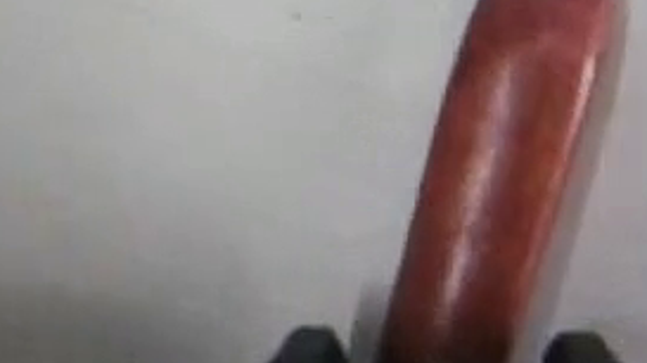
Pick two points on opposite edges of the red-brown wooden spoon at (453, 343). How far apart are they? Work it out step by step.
Real size ≈ 1.3 cm
Opposite edges: (384, 321), (506, 361)
Apparent size = √((506 − 384)² + (361 − 321)²) = 128 px
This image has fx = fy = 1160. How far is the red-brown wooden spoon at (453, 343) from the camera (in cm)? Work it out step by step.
Depth = focal length × real size ÷ apparent size = 1160 × 1.3 ÷ 128 = 11.8 cm
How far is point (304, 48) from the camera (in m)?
0.135
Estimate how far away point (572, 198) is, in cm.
12.8
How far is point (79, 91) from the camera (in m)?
0.142
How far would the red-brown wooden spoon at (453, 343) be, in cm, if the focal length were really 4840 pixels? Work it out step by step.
Depth = focal length × real size ÷ apparent size = 4840 × 1.3 ÷ 128 = 49.2 cm
